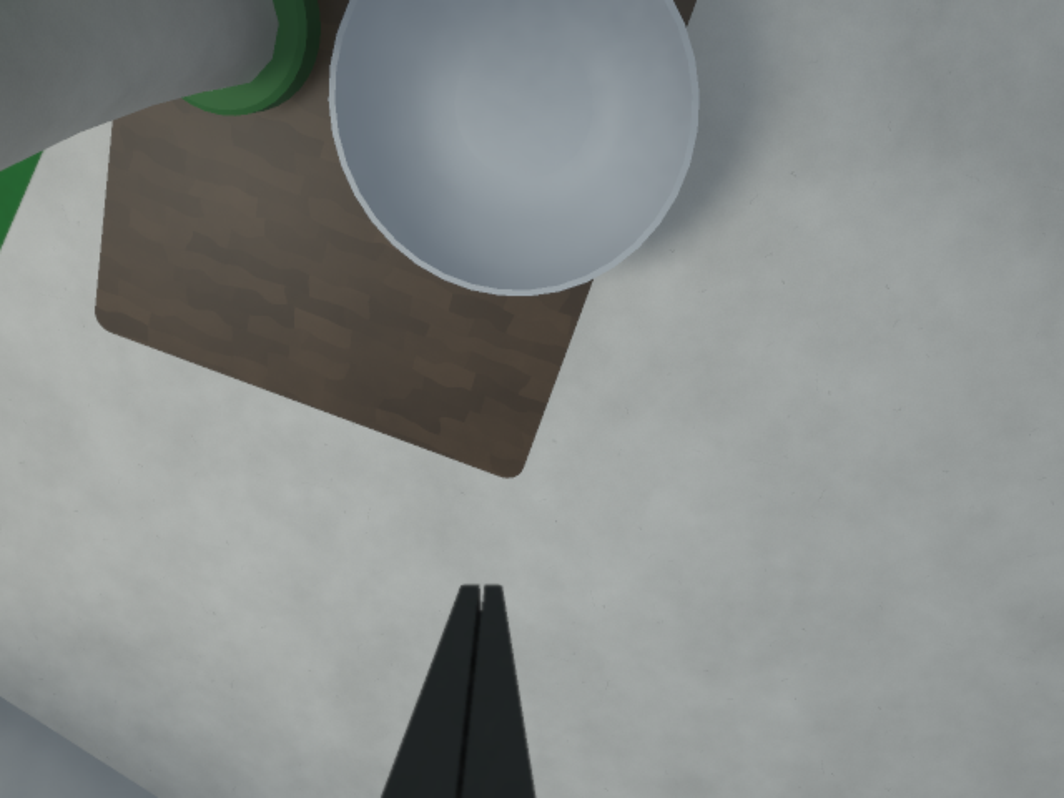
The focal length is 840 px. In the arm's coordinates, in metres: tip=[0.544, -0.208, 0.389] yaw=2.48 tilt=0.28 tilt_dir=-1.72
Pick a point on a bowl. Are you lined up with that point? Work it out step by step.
Bowl: pixel (514, 132)
Spot straight below the gripper: (620, 208)
Gap right in the image ≈ -0.054 m
Gap up in the image ≈ 0.032 m
Image right, in the arm's axes = (cos(yaw), sin(yaw)) = (cos(2.48), sin(2.48)) = (-0.789, 0.614)
Image up, in the arm's axes = (-sin(yaw), cos(yaw)) = (-0.614, -0.789)
Move = gap right × image right + gap up × image up = -0.054 × (-0.789, 0.614) + 0.032 × (-0.614, -0.789) = (0.023, -0.058) m
New position = tip + move = (0.544, -0.208) + (0.023, -0.058) = (0.567, -0.266) m
Length of the move = √(0.023² + (-0.058)²) = 0.062 m
Lined up (within 0.02 m)? 0.062 ≥ 0.02, so no
